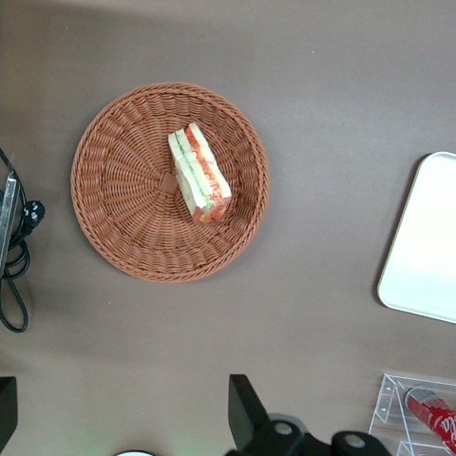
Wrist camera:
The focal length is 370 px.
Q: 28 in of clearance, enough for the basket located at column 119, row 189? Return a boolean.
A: True
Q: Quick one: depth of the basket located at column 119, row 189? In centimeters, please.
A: Estimated at 58.2 cm.
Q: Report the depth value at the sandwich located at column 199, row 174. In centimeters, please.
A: Somewhere near 49.4 cm.
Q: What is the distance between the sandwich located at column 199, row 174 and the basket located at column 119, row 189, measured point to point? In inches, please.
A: approx 5.9 in
